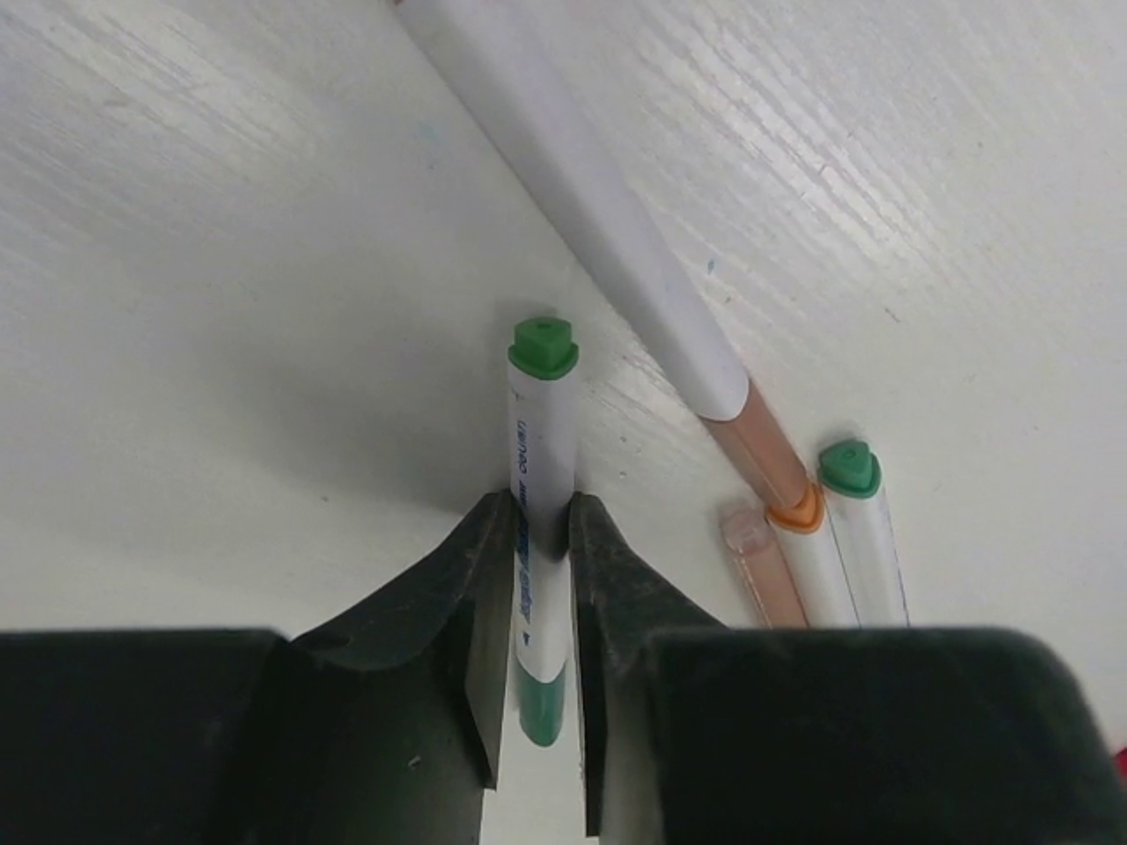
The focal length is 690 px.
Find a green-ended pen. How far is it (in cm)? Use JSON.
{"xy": [541, 352], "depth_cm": 11.9}
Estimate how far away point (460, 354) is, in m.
0.127
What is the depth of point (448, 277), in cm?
11.8
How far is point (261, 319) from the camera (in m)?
0.118
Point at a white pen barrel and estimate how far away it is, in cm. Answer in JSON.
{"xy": [479, 43], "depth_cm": 9.7}
